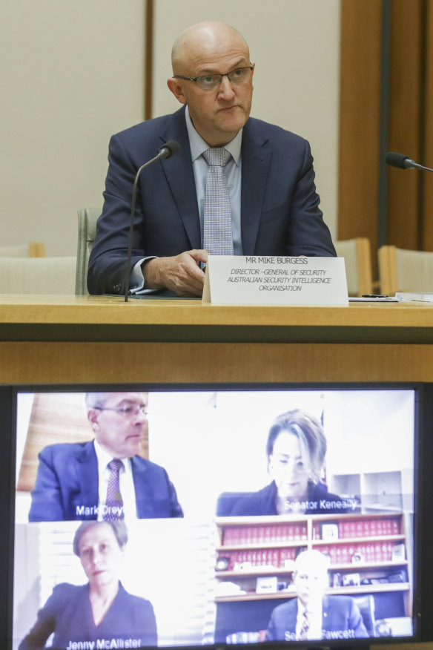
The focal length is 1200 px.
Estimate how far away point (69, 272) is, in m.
3.066
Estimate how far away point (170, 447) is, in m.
1.954
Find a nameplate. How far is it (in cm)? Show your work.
Position in the image: (274, 280)
Edges: (205, 279), (345, 282)
Size in pixels = √((345 − 205)² + (282 − 279)²) = 140 px
Real size ≈ 23.8 cm
Depth = focal length × real size / size in pixels = 1200 × 23.8 / 140 = 204.0 cm
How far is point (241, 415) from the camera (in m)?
1.970
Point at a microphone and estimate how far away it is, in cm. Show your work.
Position in the image: (162, 153)
Edges: (124, 300), (169, 140)
Size in pixels = √((169 − 124)² + (300 − 140)²) = 166 px
Real size ≈ 30.8 cm
Depth = focal length × real size / size in pixels = 1200 × 30.8 / 166 = 222.7 cm
